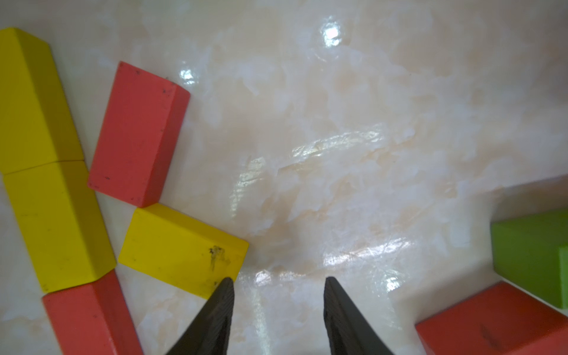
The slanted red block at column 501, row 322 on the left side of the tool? no
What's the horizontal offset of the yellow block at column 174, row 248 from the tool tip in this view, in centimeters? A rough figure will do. left: 6 centimeters
